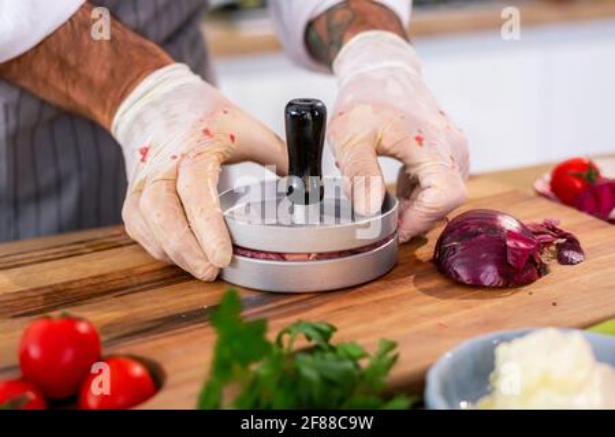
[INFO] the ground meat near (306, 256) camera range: 35.5 in
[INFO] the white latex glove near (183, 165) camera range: 37.0 in
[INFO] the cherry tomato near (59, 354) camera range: 31.1 in
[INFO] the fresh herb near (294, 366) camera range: 29.6 in
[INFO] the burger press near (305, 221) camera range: 35.6 in
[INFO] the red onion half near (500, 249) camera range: 35.6 in
